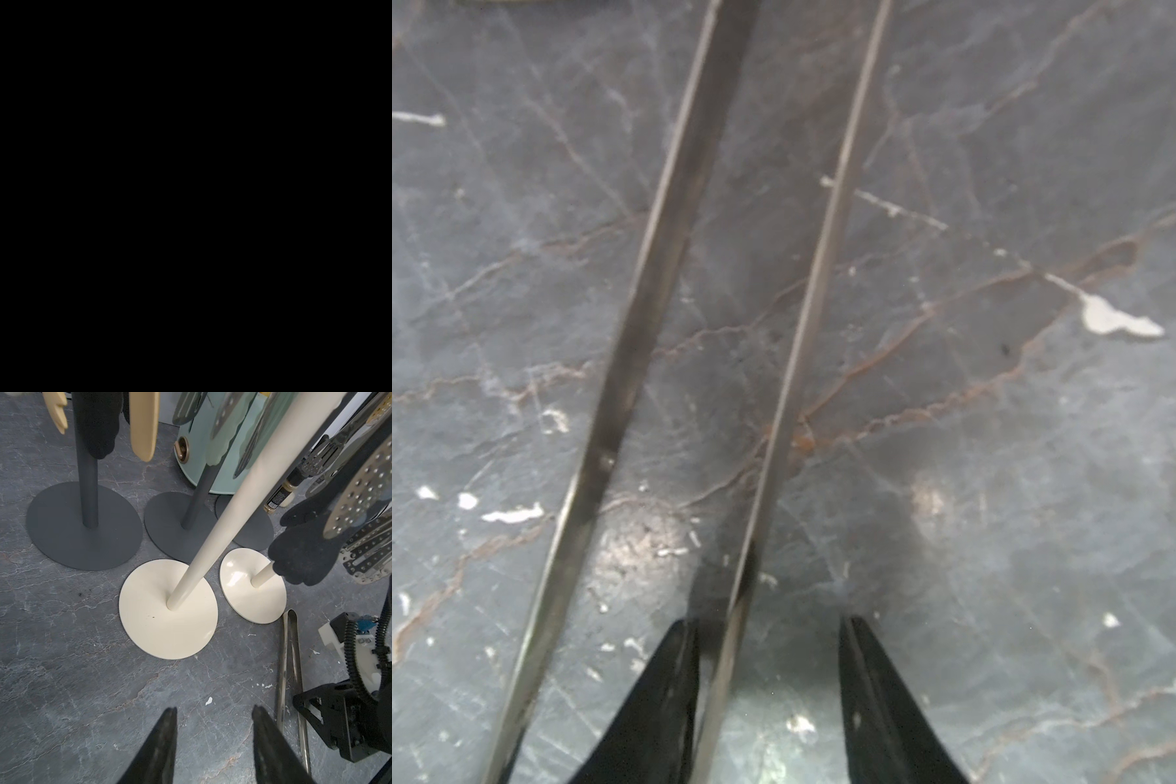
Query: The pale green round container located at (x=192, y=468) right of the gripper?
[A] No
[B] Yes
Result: [A] No
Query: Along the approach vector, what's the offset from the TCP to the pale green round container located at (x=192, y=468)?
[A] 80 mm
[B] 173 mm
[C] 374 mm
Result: [C] 374 mm
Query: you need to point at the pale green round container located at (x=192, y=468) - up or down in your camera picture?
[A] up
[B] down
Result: [A] up
